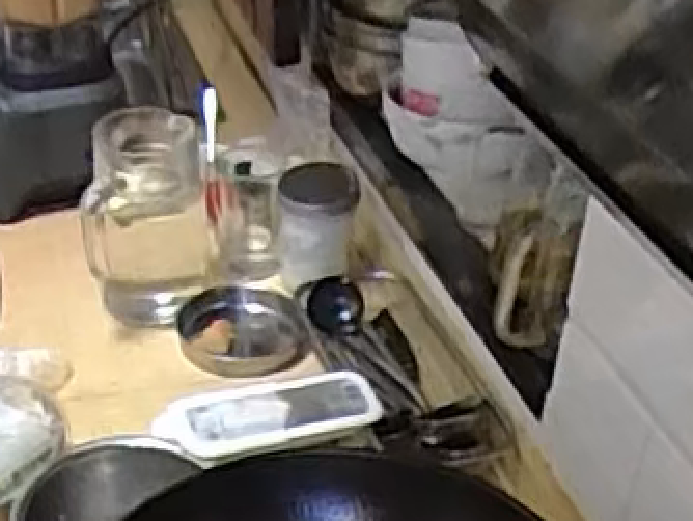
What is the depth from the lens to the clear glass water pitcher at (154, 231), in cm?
121.6
